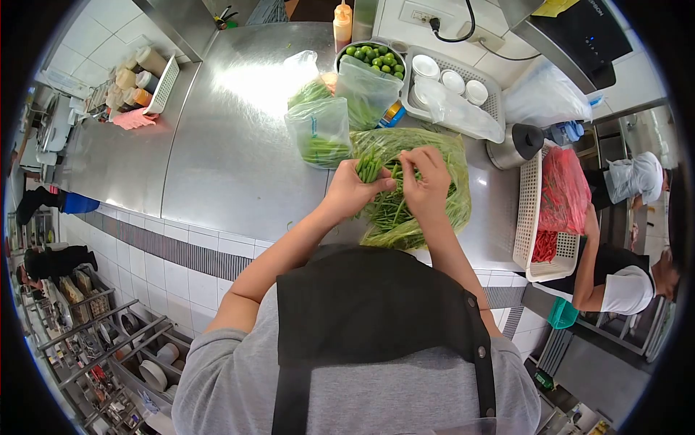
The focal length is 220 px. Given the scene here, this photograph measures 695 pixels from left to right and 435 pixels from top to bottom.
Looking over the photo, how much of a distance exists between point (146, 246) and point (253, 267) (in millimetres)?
2091

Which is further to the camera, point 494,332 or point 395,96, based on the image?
point 395,96

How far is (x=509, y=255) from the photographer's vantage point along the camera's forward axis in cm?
58.8

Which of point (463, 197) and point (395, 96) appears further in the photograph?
point (463, 197)

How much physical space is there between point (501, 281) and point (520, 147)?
1.600 m

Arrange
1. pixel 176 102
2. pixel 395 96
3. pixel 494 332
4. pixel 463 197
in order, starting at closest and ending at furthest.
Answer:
pixel 494 332 → pixel 395 96 → pixel 463 197 → pixel 176 102

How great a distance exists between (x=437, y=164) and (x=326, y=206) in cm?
18.2

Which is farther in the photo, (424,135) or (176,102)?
(176,102)

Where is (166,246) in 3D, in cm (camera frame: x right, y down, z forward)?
(-159.9, 24.6, 146.5)

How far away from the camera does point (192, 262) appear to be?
149.0cm

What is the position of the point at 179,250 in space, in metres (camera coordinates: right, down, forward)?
(-1.433, 0.271, 1.485)

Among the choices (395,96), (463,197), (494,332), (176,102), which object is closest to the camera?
(494,332)

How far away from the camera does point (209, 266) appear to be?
58.48 inches

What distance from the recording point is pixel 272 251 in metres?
0.339

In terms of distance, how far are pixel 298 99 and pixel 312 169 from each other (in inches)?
7.50

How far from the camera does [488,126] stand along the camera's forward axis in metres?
0.451

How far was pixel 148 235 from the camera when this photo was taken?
1.465 metres

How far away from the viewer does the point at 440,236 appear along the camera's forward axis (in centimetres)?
34.6

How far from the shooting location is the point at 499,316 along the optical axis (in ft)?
5.177

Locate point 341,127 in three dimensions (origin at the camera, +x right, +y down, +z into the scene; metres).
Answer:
(-0.014, -0.190, 0.443)

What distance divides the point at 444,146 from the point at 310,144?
1.023ft

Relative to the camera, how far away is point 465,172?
1.632 feet

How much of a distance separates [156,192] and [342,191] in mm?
681
